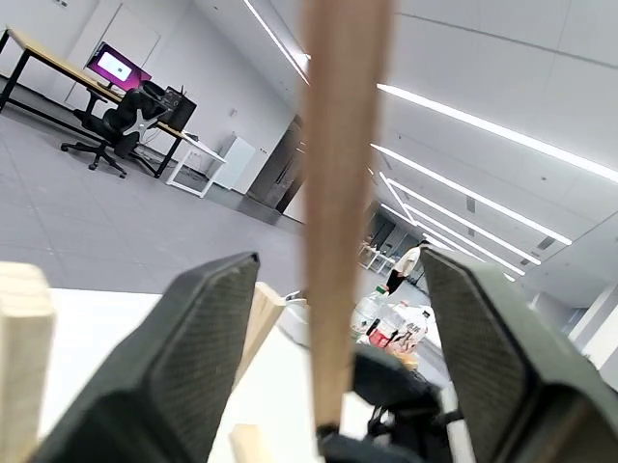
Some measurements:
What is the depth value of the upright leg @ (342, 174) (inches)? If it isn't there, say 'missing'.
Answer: about 3.1 inches
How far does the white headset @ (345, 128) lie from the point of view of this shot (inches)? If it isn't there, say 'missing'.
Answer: missing
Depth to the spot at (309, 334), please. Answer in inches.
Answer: about 4.3 inches
